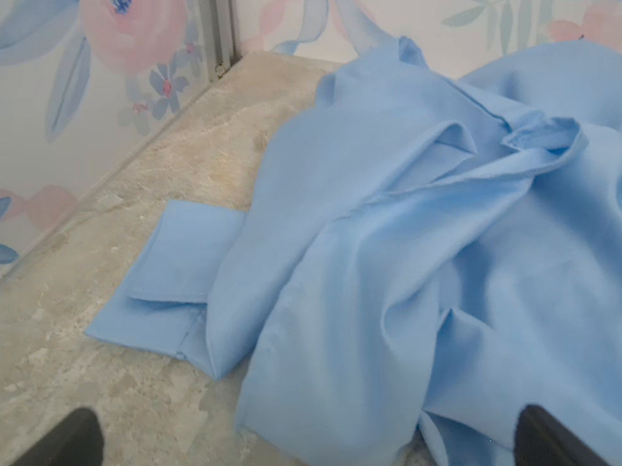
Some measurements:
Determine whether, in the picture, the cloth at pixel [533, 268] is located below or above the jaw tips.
above
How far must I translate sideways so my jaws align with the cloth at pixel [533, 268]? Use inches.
right by 3.9 inches
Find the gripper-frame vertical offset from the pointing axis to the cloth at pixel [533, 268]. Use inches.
down by 1.1 inches
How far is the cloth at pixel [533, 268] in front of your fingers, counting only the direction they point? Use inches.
about 3.4 inches
